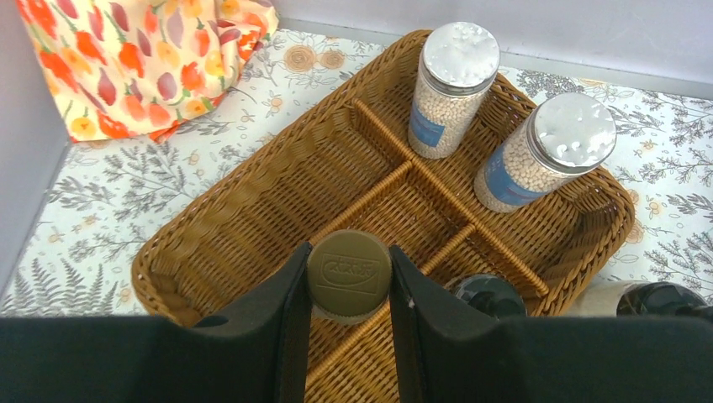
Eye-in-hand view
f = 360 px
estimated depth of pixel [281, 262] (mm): 375
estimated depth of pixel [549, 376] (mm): 34
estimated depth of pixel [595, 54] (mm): 440
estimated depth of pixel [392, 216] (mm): 388
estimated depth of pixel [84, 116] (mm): 403
